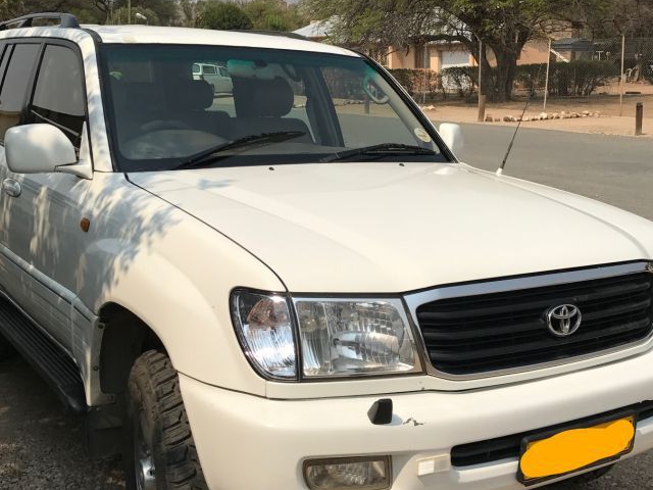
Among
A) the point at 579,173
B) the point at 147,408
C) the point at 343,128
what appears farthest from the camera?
the point at 579,173

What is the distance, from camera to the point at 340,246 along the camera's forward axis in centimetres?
234

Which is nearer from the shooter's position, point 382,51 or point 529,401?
point 529,401

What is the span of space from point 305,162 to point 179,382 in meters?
1.40

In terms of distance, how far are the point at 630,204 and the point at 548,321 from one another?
25.4 feet

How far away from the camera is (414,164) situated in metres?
3.72

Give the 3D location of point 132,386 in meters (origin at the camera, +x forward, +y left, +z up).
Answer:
(2.58, 0.62, -0.45)

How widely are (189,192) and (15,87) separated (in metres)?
1.88

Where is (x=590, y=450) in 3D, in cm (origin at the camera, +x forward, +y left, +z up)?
(240, -78, -61)

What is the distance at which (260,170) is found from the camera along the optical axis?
10.8 feet

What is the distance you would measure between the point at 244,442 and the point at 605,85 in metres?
42.0

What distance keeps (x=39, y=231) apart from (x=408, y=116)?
1889mm

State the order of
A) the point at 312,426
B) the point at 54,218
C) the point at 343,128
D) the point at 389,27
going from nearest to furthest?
1. the point at 312,426
2. the point at 54,218
3. the point at 343,128
4. the point at 389,27

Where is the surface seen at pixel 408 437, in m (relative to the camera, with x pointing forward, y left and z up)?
(2.09, -0.21, -0.50)

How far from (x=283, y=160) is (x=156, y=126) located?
0.55m

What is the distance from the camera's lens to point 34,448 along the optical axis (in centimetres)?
370

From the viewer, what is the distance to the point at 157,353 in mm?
2569

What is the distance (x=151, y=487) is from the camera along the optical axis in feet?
8.45

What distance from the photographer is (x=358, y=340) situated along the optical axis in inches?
85.8

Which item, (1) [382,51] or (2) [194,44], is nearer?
(2) [194,44]

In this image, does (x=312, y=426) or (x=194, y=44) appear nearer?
(x=312, y=426)

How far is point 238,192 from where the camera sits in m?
2.91

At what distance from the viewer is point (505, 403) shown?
87.3 inches
